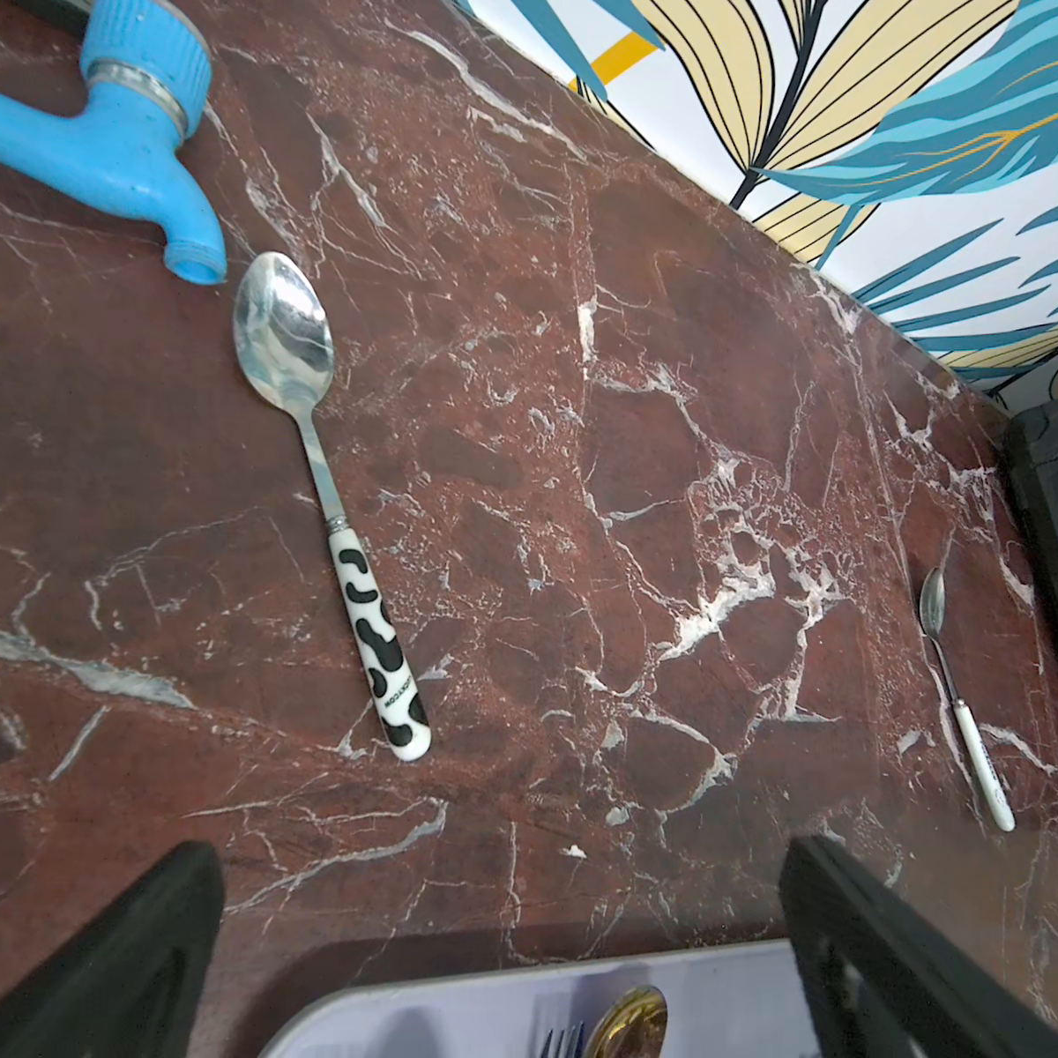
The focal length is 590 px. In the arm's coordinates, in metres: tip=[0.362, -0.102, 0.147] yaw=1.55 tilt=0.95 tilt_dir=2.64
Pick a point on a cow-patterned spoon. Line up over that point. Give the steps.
Cow-patterned spoon: pixel (381, 631)
Going straight down, the gripper lands at: (288, 800)
Offset right in the picture ≈ 0.023 m
Offset up in the picture ≈ 0.053 m
Picture right, in the arm's axes = (cos(yaw), sin(yaw)) = (cos(1.55), sin(1.55)) = (0.021, 1.000)
Picture up, in the arm's axes = (-sin(yaw), cos(yaw)) = (-1.000, 0.021)
Move = offset right × picture right + offset up × picture up = 0.023 × (0.021, 1.000) + 0.053 × (-1.000, 0.021) = (-0.053, 0.024) m
Goal = tip + move = (0.362, -0.102) + (-0.053, 0.024) = (0.309, -0.078) m
Distance to move = √((-0.053)² + 0.024²) = 0.058 m
Lined up before the move (within 0.02 m)? 0.058 ≥ 0.02, so no
